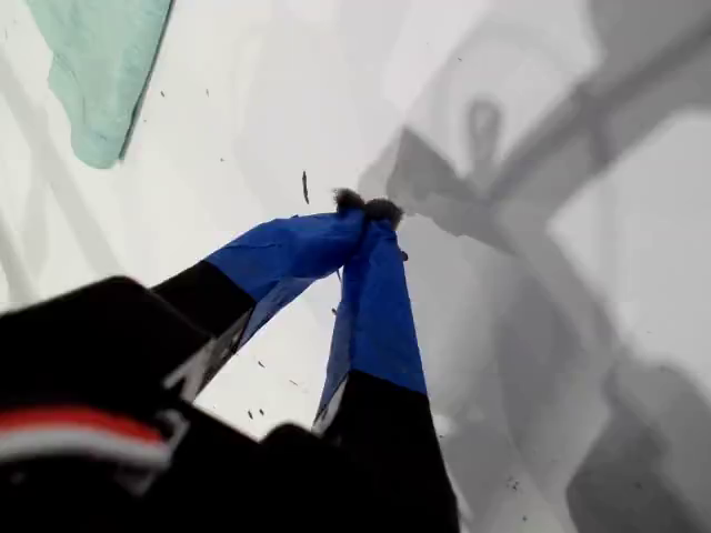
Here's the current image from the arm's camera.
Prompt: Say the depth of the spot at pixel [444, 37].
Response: It's roughly 6.8 inches from the lens.

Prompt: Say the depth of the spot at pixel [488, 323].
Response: It's roughly 7.2 inches from the lens.

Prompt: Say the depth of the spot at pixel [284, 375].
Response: It's roughly 10.2 inches from the lens.

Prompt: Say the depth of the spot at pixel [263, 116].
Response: It's roughly 9.1 inches from the lens.

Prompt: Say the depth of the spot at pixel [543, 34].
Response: It's roughly 6.0 inches from the lens.

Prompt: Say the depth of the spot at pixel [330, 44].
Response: It's roughly 7.9 inches from the lens.

